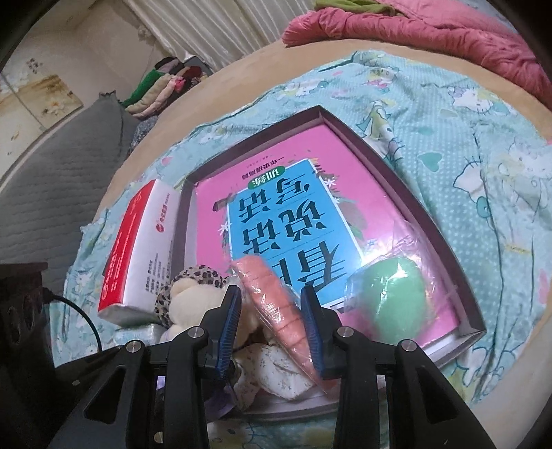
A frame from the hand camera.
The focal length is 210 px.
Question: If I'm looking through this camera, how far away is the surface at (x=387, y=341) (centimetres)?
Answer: roughly 9.5 cm

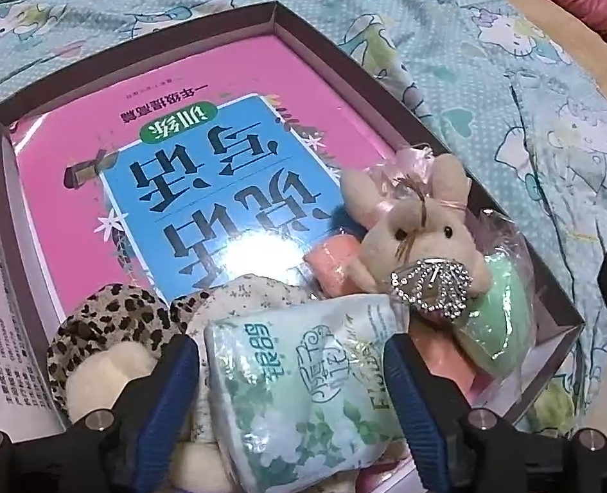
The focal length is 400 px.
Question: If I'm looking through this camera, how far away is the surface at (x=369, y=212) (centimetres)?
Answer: roughly 17.6 cm

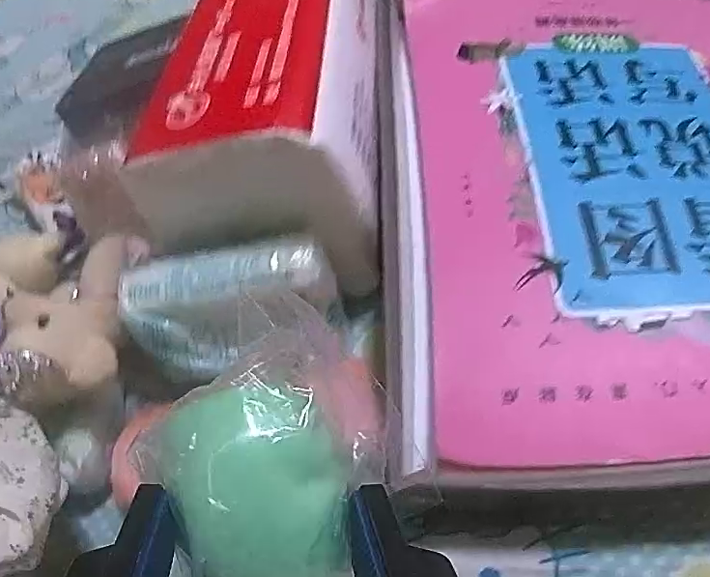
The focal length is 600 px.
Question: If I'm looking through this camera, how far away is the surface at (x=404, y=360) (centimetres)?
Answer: roughly 18.3 cm

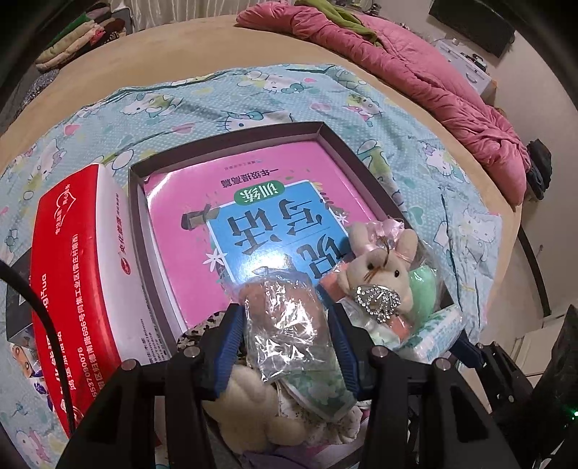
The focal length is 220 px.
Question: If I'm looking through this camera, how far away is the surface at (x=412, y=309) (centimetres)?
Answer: roughly 14.3 cm

